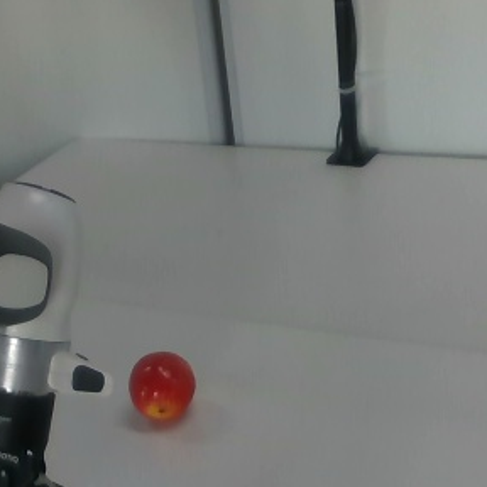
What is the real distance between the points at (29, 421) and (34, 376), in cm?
4.4
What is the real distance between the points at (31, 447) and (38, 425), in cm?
2.1
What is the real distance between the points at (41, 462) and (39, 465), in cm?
0.3
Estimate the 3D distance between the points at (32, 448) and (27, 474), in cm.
2.4
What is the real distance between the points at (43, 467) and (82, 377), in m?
0.091
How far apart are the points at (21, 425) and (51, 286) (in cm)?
12.8
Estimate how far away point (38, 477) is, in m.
0.940
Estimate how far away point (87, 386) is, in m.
0.943
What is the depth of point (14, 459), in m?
0.942
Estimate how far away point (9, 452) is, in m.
0.943
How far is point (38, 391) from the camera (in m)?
0.933
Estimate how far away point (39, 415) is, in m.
0.933
